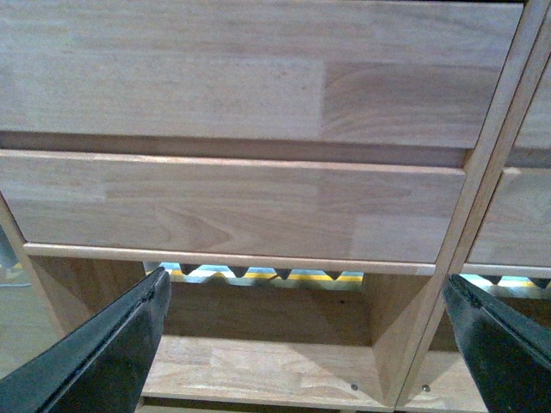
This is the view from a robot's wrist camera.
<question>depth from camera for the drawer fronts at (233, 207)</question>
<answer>423 millimeters.</answer>
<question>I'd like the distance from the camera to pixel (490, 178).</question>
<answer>385 millimeters.</answer>
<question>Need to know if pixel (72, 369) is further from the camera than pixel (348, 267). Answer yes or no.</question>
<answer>No.</answer>
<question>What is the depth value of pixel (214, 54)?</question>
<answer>325 millimeters.</answer>
